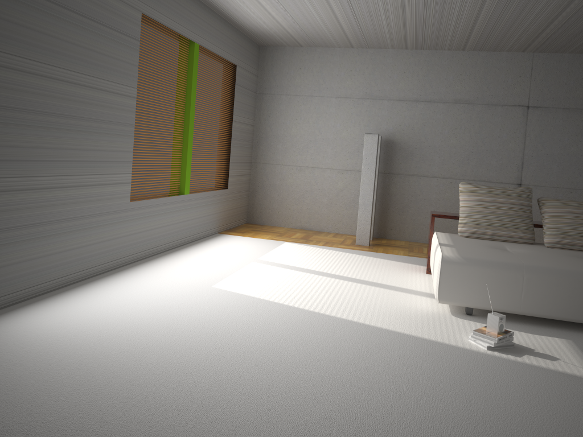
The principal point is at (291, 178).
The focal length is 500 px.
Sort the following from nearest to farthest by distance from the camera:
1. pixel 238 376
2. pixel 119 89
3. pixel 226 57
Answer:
1. pixel 238 376
2. pixel 119 89
3. pixel 226 57

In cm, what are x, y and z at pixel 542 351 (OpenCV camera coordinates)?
(182, 126, 365)

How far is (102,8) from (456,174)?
5.85 metres

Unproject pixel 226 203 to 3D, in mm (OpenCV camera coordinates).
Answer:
(-1017, 396, 7917)

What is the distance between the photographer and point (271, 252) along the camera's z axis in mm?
6483

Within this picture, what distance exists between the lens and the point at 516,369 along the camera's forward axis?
3.29 metres

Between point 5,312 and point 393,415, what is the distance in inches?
109

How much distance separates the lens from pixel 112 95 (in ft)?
15.5

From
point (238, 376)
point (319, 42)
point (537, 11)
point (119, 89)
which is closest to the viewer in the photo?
point (238, 376)

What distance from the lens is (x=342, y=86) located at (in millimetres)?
8513

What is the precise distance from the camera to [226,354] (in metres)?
3.16

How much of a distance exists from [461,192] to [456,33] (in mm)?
2507

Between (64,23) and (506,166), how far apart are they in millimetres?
6603

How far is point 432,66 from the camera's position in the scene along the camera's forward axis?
816cm

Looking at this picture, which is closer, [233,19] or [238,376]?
[238,376]

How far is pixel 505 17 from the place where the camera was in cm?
611

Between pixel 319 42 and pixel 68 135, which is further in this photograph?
pixel 319 42

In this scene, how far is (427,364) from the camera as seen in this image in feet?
10.7

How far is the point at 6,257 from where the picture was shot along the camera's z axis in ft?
12.0

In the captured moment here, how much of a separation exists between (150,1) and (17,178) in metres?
2.47

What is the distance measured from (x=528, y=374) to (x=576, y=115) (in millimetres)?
5730

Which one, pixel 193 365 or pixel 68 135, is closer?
pixel 193 365

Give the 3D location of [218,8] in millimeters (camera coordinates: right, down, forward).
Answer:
(-964, -2258, 6680)
